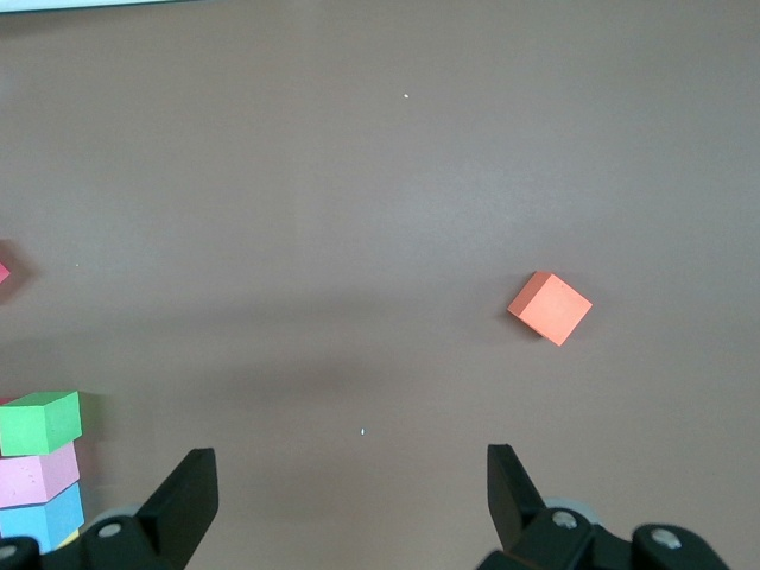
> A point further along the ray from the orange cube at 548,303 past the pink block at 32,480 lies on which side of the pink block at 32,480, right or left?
left
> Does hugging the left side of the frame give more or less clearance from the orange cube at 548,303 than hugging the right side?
more
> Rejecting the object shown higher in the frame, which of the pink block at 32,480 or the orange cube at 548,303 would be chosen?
the pink block
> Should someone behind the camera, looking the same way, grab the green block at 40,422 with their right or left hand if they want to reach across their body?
right
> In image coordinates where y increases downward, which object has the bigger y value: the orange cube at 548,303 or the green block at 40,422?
the green block
